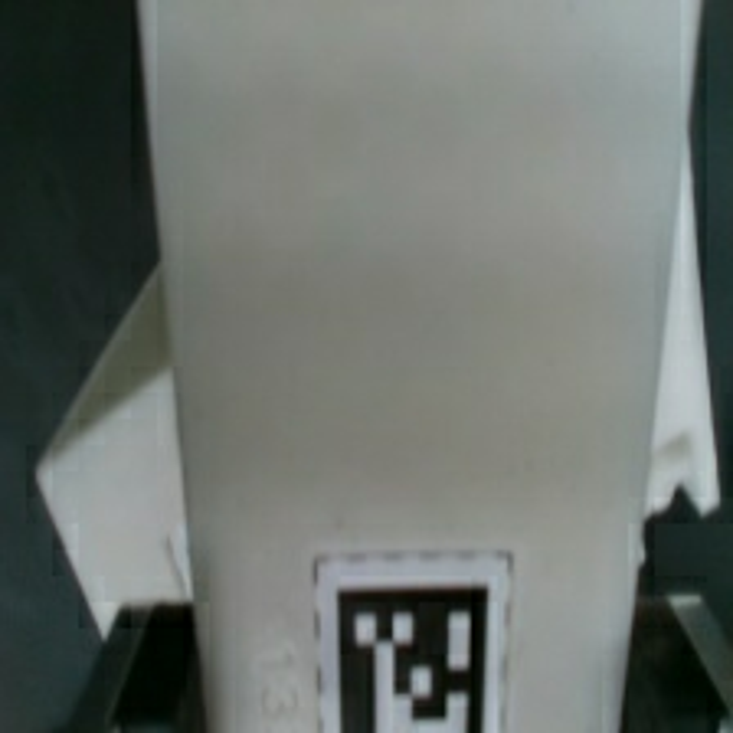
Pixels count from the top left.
> Can you estimate how far the point at (34, 351) is from the point at (73, 119), in cm? Just the number.
6
> Can you tell how far the point at (37, 217) is from the camera, in cm? Just the number.
22
> the camera and the point at (705, 165) more than 54 cm apart? (yes/no)
No
> Compute the depth of the point at (73, 335) in camera coordinates. I need it in cm. Just the number.
23
> How far is the point at (57, 63) from me, looking through this camera, in cm? Just the number.
20
> i need the depth for the point at (145, 247)
I need it in cm. Just the number.
22
> Looking at this photo, what's the depth of the point at (73, 119), in cm? Just the number.
21
> Can you tell how far the point at (34, 351) is from the camera, in cm? Just the number.
23
